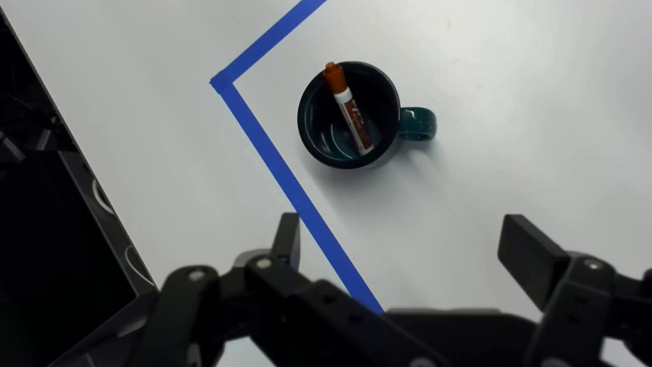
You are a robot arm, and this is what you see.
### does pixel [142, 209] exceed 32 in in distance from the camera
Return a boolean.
false

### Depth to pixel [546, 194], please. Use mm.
391 mm

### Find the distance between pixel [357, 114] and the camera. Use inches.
14.9 in

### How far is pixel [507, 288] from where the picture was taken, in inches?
15.8 in

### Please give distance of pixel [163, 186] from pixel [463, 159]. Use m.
0.403 m

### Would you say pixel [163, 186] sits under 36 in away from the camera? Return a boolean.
true

